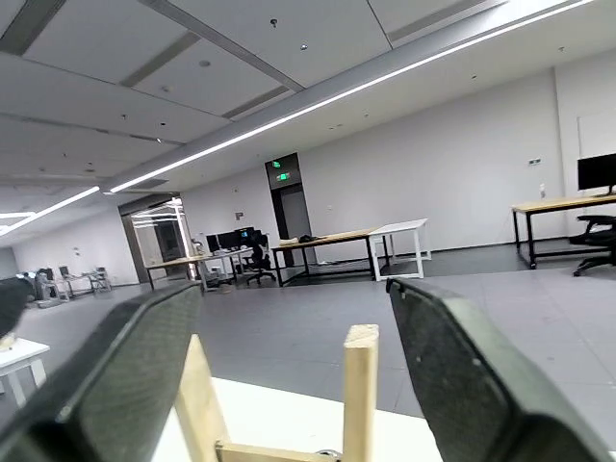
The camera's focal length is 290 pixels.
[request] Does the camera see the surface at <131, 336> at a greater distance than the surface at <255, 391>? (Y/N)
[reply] N
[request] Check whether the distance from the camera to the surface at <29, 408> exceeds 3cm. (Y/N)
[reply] Y
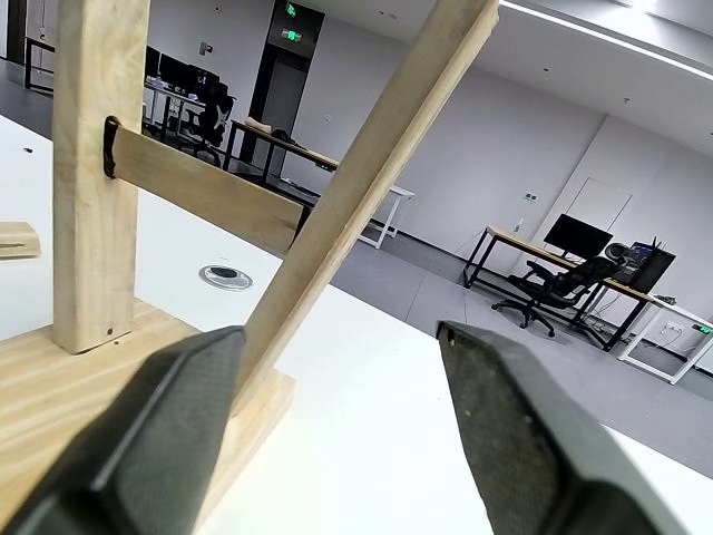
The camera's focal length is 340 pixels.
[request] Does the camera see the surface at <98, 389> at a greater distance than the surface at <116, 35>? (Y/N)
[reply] Y
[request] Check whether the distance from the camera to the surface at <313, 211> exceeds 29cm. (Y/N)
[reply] N
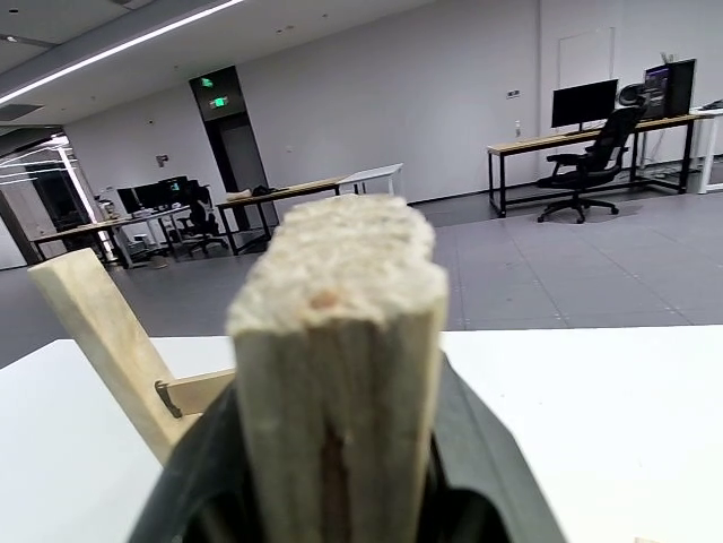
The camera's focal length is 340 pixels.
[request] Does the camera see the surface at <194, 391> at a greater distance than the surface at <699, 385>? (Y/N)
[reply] N
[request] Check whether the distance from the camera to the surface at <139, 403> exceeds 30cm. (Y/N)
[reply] N
